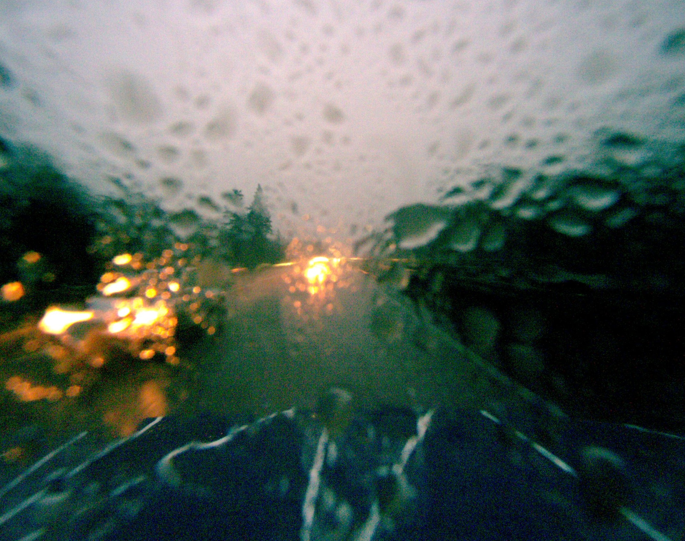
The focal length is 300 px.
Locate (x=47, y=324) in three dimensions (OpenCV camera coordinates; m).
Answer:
(-8.75, 1.59, 8.54)

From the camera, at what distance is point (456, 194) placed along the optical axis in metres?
71.1

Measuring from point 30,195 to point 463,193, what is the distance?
73.4m

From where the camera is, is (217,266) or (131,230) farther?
(131,230)

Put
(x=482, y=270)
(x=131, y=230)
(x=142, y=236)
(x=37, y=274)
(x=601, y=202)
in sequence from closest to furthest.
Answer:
(x=482, y=270) → (x=37, y=274) → (x=601, y=202) → (x=142, y=236) → (x=131, y=230)

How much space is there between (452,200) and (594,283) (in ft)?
226

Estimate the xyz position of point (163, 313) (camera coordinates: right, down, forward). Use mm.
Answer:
(-3132, 739, 5105)

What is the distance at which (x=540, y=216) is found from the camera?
46073mm

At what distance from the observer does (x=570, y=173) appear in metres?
43.6

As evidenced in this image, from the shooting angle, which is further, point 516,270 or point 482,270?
point 482,270

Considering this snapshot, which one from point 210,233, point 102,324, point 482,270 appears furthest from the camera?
point 210,233

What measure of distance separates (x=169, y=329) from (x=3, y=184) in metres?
36.9

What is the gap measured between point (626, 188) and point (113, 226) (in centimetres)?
7536

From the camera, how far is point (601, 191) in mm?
40114

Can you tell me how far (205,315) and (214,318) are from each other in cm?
41

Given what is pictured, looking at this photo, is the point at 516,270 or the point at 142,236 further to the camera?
the point at 142,236

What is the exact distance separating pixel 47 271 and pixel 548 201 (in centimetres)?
5716

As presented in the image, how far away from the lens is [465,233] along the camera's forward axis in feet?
225

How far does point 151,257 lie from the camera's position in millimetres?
47274

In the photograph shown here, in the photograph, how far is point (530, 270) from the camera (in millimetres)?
6306

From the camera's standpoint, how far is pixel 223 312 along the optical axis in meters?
7.60

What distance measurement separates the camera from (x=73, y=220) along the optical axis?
3503 cm

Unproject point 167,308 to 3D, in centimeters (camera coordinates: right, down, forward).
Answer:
(-315, 67, 523)
